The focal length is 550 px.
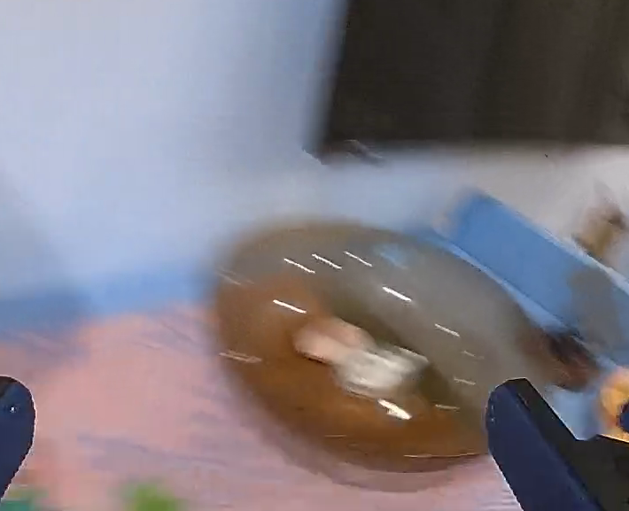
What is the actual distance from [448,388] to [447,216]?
348 mm

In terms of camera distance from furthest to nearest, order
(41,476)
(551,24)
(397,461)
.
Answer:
(551,24) > (397,461) > (41,476)

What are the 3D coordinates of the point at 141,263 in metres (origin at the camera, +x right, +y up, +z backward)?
(-0.166, -0.009, -0.507)

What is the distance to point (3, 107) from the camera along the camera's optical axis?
1.140ft

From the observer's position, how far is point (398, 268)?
51.3 centimetres

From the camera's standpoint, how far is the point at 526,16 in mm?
519

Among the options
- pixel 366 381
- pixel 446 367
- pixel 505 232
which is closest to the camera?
pixel 366 381

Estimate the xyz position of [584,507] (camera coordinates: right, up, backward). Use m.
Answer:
(0.042, -0.039, -0.071)

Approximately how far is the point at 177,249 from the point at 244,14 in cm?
23.4

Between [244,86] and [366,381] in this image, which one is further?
[244,86]

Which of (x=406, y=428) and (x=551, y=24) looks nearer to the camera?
(x=406, y=428)

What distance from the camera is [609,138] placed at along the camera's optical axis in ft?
2.724

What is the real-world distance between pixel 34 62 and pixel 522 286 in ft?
1.957

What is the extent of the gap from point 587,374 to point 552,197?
0.636m

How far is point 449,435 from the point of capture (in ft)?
1.279

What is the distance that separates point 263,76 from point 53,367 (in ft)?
1.024

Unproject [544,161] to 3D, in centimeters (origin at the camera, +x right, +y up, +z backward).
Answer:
(43.6, 17.0, -95.3)

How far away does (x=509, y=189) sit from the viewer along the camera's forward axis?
2.990 feet

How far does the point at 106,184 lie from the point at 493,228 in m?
0.480

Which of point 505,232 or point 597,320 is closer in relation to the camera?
point 597,320

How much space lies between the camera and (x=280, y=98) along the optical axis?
508mm

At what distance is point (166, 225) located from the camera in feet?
1.649

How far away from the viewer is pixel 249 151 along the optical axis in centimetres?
52.0
